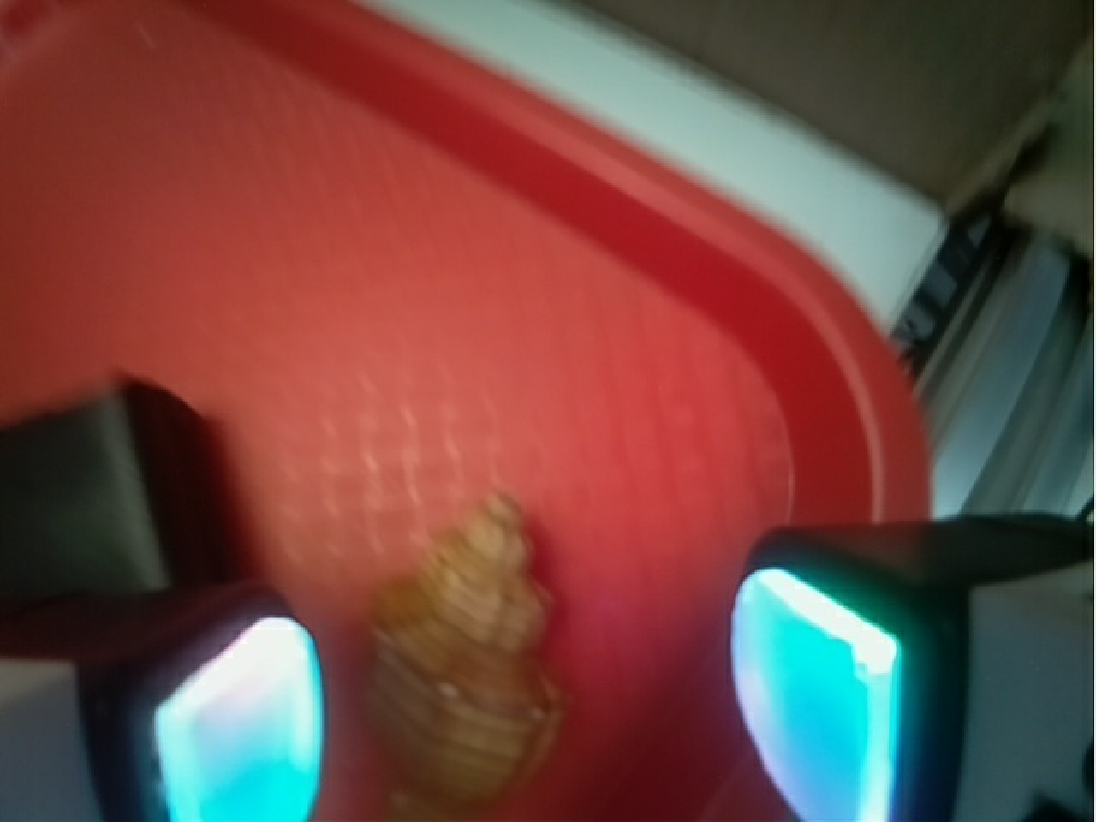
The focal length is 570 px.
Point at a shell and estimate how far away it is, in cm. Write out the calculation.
Pixel: (468, 667)
Edges: (372, 670), (538, 650)
Apparent size = sqrt((538 - 372)**2 + (670 - 650)**2) = 167 px
True size ~ 3.0 cm
Depth = focal length * true size / apparent size = 570 * 3.0 / 167 = 10.2 cm
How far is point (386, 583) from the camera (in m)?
0.109
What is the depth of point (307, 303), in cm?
12.5
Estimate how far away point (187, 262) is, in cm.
12.8
